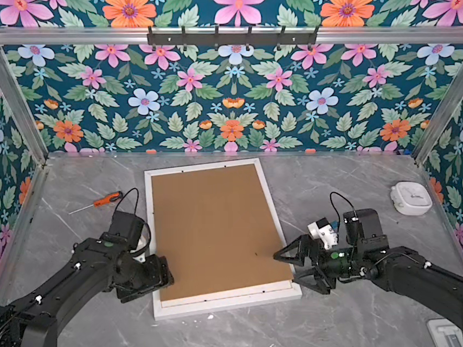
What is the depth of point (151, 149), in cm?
125.0
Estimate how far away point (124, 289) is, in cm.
81.1
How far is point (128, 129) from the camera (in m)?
1.186
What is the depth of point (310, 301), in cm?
93.1
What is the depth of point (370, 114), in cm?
115.5
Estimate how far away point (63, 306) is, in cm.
51.0
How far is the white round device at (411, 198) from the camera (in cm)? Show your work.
True size ≈ 11.7 cm
Opposite edges: (390, 198), (432, 198)
Size in the image = 432 − 390 = 42 px
Focal length ≈ 400 px
Depth = focal length × true size ÷ size in the image = 400 × 11.7 ÷ 42 = 111.4 cm
